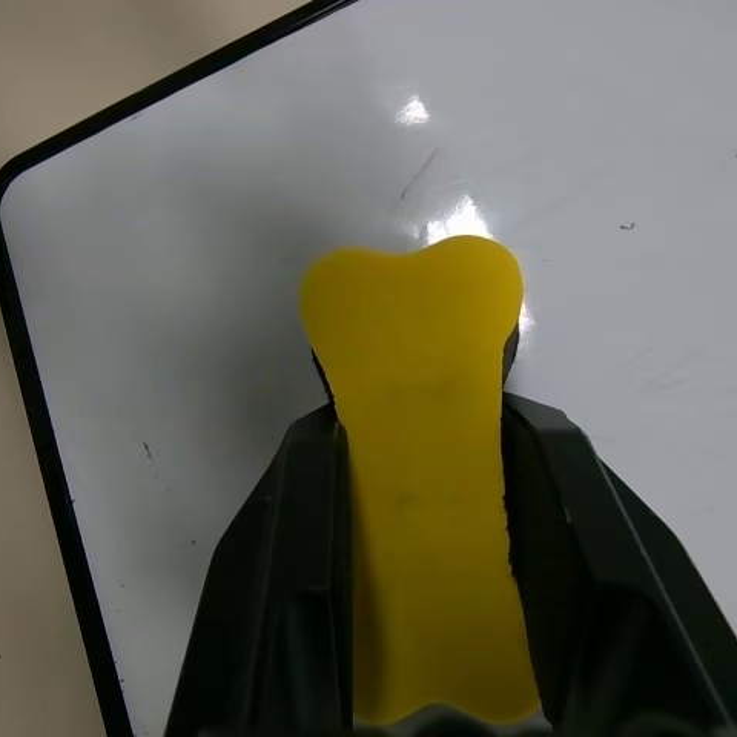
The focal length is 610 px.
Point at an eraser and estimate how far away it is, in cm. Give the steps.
Pixel: (418, 461)
Edges: (410, 254), (427, 703)
Span in the image = sqrt((427 - 410)^2 + (703 - 254)^2) = 449 px
True span ≈ 6.0 cm
Depth = focal length * true span / span in the image = 610 * 6.0 / 449 = 8.2 cm
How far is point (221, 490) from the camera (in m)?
0.107
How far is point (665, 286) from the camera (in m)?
0.101
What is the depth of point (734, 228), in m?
0.100
